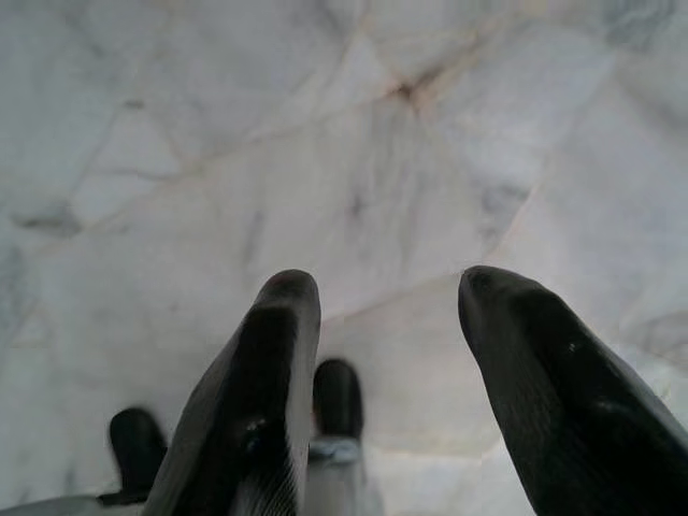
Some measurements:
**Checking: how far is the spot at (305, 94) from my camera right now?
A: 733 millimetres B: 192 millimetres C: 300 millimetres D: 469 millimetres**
A

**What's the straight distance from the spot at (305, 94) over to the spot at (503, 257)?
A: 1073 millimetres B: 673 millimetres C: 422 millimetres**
C

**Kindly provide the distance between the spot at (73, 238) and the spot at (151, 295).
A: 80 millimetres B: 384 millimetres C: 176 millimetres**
C

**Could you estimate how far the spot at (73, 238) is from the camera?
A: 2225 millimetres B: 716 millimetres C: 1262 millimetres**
B

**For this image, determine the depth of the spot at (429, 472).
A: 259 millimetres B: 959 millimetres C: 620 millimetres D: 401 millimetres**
C

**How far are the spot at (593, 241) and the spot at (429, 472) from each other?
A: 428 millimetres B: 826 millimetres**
A

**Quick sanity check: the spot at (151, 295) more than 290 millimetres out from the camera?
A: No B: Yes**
B

